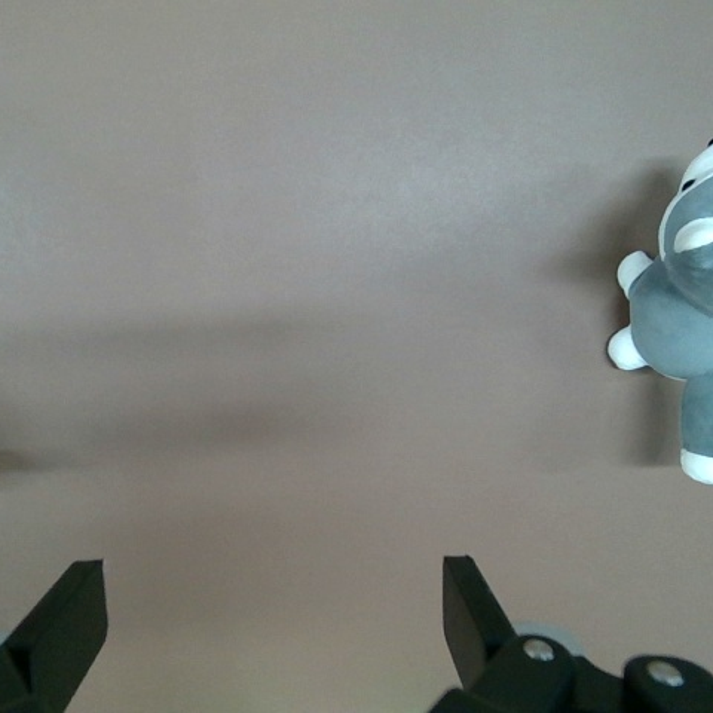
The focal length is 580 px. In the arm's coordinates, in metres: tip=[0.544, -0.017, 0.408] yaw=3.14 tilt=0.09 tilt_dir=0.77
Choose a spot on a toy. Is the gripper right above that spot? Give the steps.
Toy: at (703, 300)
Spot straight below the gripper: (323, 345)
Offset right in the picture ≈ 0.292 m
Offset up in the picture ≈ 0.051 m
Picture right, in the arm's axes = (cos(yaw), sin(yaw)) = (cos(3.14), sin(3.14)) = (-1.000, 0.002)
Picture up, in the arm's axes = (-sin(yaw), cos(yaw)) = (-0.002, -1.000)
Move = offset right × picture right + offset up × picture up = 0.292 × (-1.000, 0.002) + 0.051 × (-0.002, -1.000) = (-0.292, -0.050) m
Goal = tip + move = (0.544, -0.017) + (-0.292, -0.050) = (0.252, -0.067) m
Distance to move = √((-0.292)² + (-0.050)²) = 0.296 m
Lined up (within 0.02 m)? 0.296 ≥ 0.02, so no
